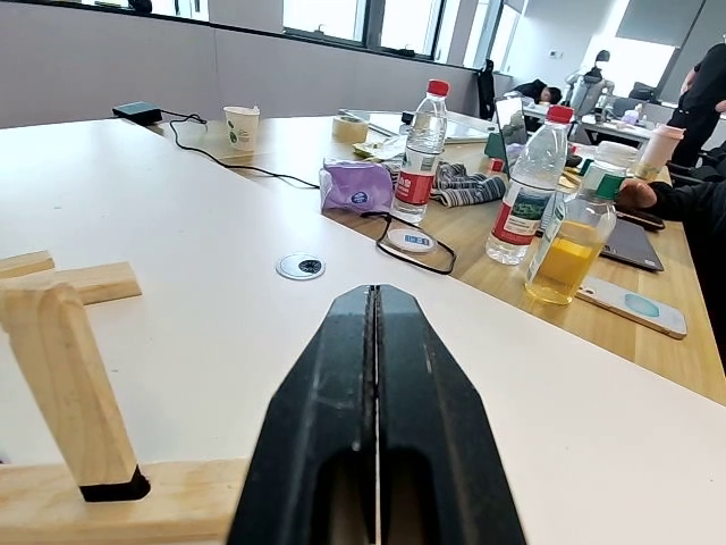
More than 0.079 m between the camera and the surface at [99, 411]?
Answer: yep
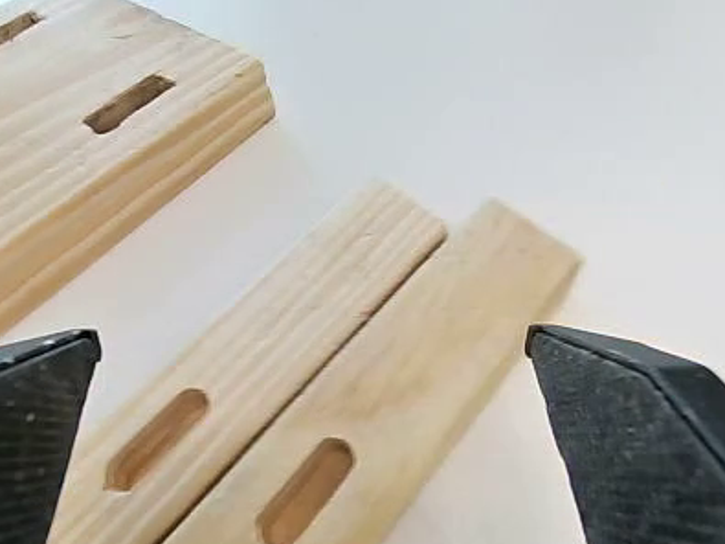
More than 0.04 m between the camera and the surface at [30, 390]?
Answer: yep
